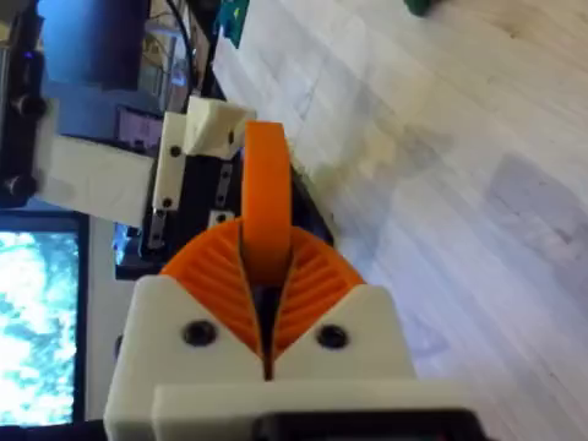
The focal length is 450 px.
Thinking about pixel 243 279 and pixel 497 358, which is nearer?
pixel 243 279

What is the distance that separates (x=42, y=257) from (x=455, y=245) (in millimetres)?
3132

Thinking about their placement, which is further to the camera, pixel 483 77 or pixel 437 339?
pixel 437 339

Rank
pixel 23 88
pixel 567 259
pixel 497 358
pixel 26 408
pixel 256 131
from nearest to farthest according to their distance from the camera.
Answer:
pixel 256 131 → pixel 567 259 → pixel 497 358 → pixel 23 88 → pixel 26 408

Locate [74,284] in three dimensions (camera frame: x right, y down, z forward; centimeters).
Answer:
(-145.1, 42.6, 286.0)

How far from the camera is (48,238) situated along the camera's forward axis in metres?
2.96

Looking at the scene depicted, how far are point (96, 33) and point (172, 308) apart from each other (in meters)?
1.78

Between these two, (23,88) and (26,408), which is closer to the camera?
(23,88)

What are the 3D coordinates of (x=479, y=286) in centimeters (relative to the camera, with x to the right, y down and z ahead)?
(12.2, 4.3, 30.7)

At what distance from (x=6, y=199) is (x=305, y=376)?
0.31m

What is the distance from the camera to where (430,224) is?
34.9cm

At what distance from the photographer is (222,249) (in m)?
0.18

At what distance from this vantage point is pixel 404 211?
1.238ft

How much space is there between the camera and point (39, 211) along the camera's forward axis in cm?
302.6

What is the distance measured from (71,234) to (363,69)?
121.03 inches

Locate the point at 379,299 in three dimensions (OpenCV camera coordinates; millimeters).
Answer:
(30, 28, 165)

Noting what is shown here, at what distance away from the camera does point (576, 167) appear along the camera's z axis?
0.823 feet

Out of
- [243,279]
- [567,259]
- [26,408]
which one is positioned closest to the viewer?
[243,279]

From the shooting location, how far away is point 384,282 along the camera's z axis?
399mm

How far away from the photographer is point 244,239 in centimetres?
18.5

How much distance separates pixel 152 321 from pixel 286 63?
0.52m

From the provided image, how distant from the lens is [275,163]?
19.0 centimetres

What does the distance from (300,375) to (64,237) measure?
10.784 feet
